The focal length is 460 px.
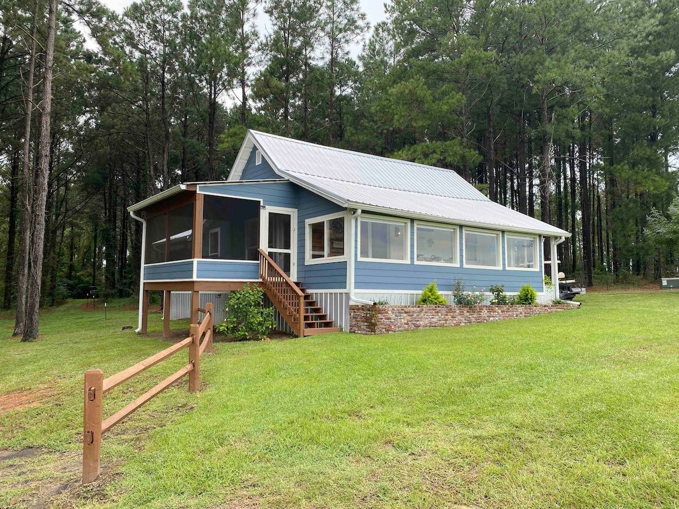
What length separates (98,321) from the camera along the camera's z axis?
18562 millimetres

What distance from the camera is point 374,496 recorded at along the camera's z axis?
10.8ft

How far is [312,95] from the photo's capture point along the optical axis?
26.2m

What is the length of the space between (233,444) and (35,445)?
237 centimetres

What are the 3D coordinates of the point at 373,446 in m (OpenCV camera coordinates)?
(0.30, 1.69, 4.06)

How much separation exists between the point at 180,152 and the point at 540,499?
2819cm

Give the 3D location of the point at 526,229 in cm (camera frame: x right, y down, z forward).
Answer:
(599, -79, 1481)

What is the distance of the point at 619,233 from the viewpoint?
28.7 meters

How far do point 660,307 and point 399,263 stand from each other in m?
7.38

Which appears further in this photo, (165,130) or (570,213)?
(570,213)

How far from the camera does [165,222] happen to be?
519 inches

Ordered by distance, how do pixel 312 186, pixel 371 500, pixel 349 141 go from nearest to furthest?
pixel 371 500, pixel 312 186, pixel 349 141

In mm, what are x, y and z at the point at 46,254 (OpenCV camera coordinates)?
(-17359, 17, 27406)

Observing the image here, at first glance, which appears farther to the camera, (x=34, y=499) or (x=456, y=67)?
(x=456, y=67)

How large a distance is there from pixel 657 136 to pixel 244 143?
2562 cm

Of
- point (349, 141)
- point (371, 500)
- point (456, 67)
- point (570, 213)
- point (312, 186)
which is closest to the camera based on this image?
point (371, 500)

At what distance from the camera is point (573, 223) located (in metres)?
32.2

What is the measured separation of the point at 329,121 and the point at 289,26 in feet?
17.9

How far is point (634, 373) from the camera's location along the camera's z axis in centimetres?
549

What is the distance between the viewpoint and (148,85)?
24156 mm

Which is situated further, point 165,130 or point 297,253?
point 165,130

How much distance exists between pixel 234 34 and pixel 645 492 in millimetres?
25530

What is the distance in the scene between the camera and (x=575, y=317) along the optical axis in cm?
1150
